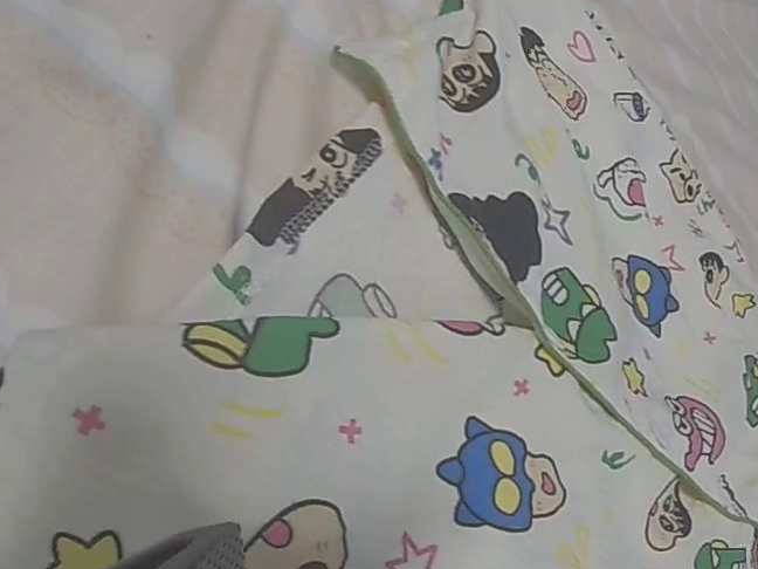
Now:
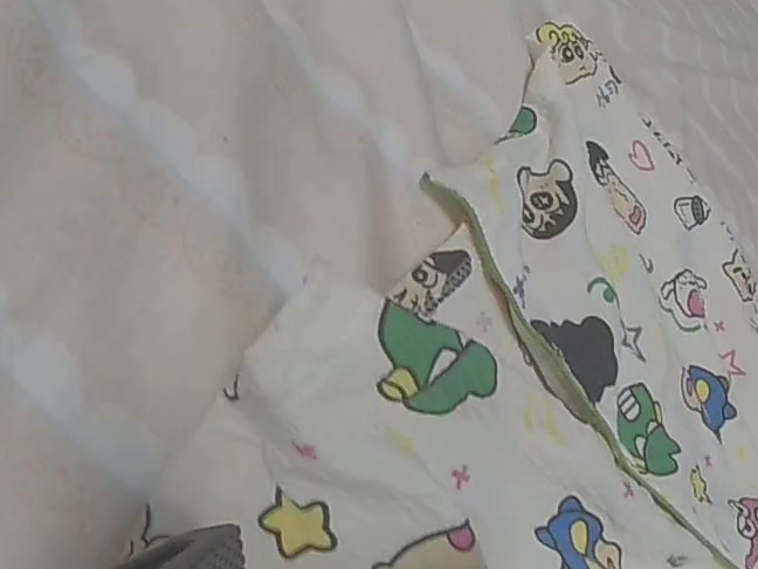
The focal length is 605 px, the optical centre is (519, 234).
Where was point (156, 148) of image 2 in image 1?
[78, 49]
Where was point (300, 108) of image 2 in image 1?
[227, 8]
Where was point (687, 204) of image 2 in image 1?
[627, 99]
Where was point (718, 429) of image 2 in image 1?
[658, 322]
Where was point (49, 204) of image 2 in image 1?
out of view
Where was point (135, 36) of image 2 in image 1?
out of view
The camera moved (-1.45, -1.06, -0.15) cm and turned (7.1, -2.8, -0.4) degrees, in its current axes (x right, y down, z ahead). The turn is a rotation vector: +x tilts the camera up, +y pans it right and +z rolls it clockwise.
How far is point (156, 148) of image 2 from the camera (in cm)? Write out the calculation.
Same point in image 1: (78, 49)
Lens distortion: too large to triangulate
Estimated depth ≈ 17.1 cm
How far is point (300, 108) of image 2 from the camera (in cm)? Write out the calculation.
Same point in image 1: (227, 8)
Lens distortion: too large to triangulate
Estimated depth ≈ 21.9 cm
